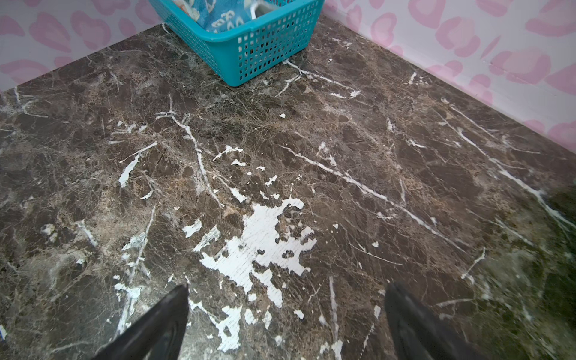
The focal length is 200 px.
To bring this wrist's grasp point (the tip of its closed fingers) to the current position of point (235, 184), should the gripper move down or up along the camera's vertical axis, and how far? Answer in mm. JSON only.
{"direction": "up", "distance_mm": 44}

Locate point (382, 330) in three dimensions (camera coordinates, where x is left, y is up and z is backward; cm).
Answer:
(-10.2, -15.0, -21.5)

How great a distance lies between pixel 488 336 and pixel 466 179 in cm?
18.5

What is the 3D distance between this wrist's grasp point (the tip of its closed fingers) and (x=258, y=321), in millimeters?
153

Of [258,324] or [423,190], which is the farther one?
[423,190]

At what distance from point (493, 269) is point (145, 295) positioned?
0.407 meters

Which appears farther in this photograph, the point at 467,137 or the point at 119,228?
the point at 467,137

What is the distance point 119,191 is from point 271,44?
1.004 feet

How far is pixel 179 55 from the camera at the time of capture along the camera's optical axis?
401 mm

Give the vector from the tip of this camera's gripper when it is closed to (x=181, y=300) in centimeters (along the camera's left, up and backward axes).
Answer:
(4.4, 0.1, 0.6)

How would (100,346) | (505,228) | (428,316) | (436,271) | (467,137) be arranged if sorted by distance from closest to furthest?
(428,316) < (100,346) < (436,271) < (505,228) < (467,137)

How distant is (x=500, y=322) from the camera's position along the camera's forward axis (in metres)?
0.221

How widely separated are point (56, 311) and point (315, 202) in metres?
0.307

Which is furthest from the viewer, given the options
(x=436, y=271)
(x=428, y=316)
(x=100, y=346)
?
(x=436, y=271)

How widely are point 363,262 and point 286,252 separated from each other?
0.094 metres

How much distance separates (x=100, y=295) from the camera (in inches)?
8.67

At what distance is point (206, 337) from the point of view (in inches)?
8.15

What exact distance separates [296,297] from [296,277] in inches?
0.77

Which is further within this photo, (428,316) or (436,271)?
(436,271)

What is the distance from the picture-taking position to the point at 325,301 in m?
0.225

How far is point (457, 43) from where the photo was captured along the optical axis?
376 mm

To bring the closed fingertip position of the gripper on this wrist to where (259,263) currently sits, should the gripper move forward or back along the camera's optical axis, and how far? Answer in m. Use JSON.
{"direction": "forward", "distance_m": 0.145}

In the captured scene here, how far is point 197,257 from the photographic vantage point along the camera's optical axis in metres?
0.240

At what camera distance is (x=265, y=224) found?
26.0 cm

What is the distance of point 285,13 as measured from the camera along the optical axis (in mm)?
284

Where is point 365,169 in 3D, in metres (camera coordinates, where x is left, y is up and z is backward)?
(-0.117, 0.015, -0.301)

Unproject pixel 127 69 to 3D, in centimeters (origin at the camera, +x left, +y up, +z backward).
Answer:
(29.8, 19.3, -37.7)
